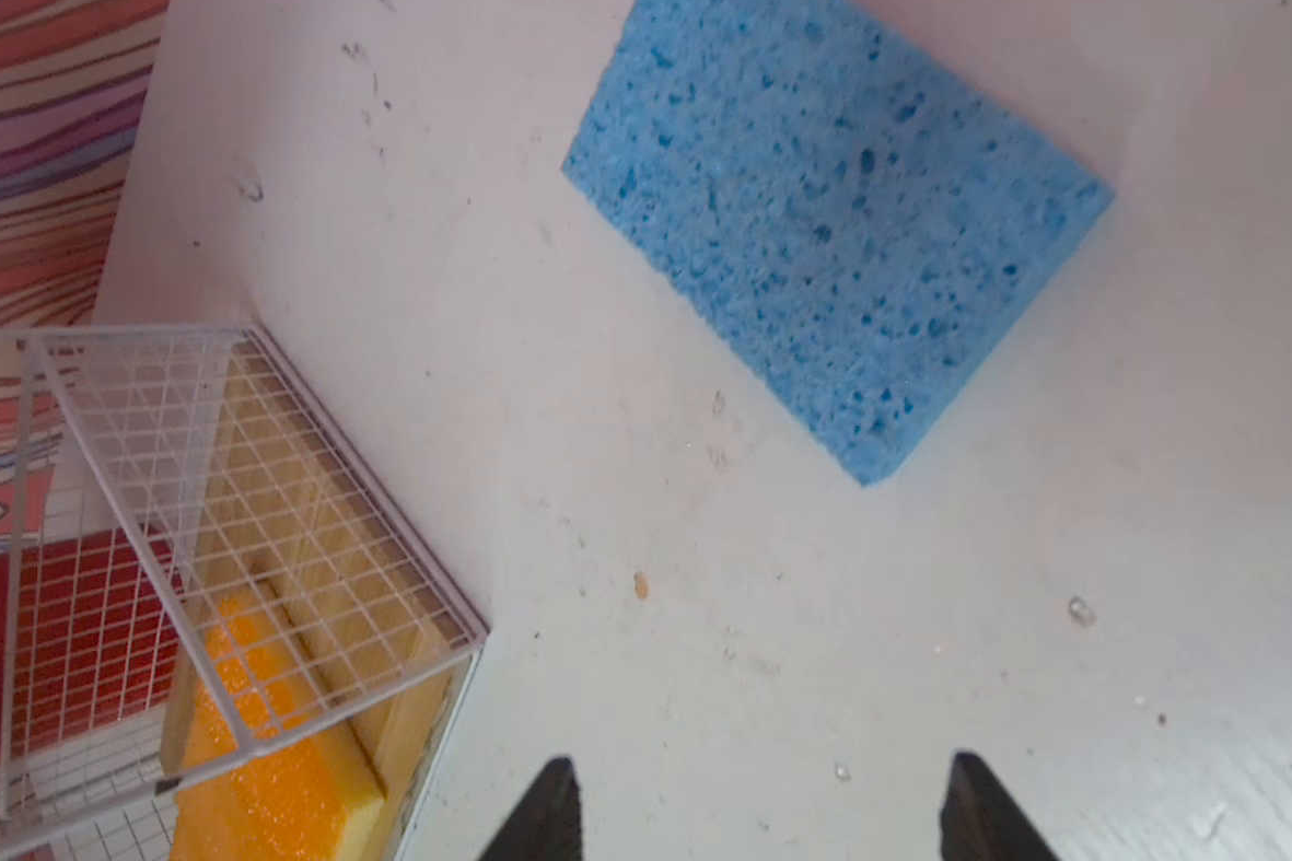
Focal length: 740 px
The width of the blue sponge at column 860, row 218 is 8 cm.
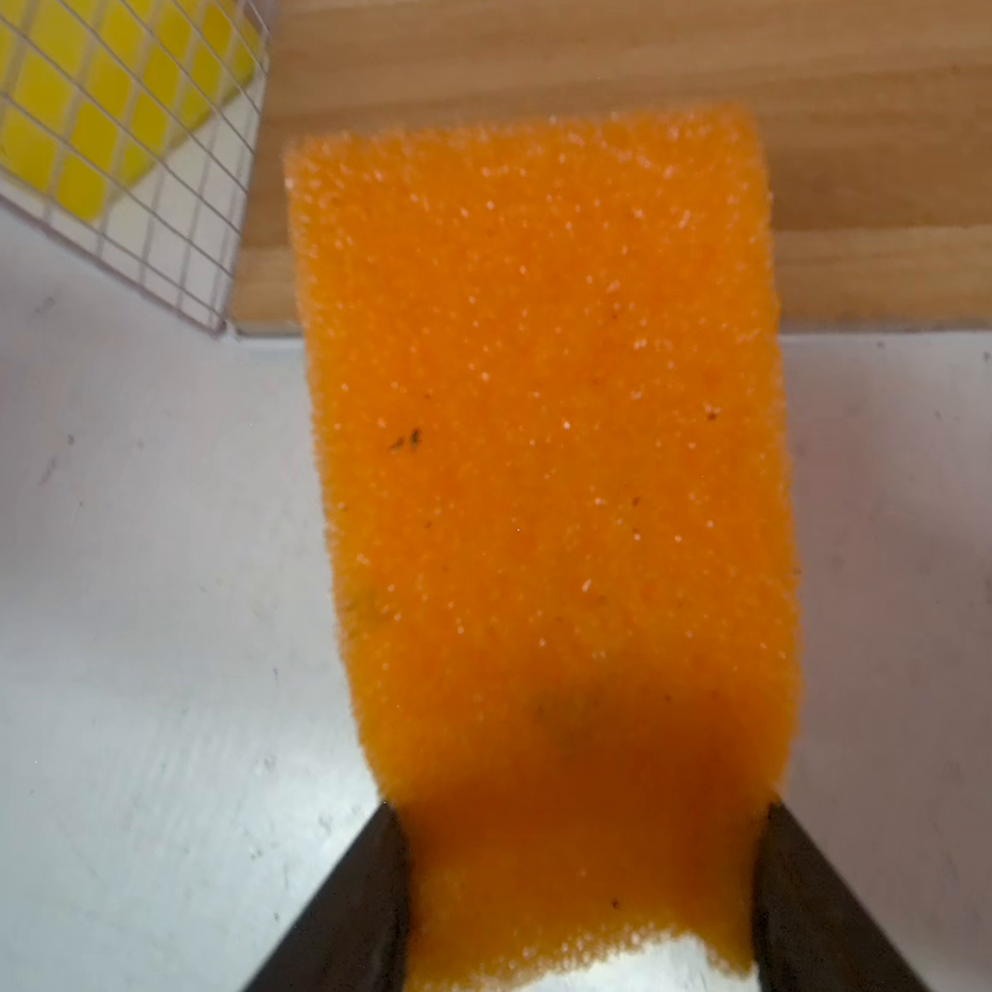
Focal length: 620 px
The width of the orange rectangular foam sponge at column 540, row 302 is 6 cm.
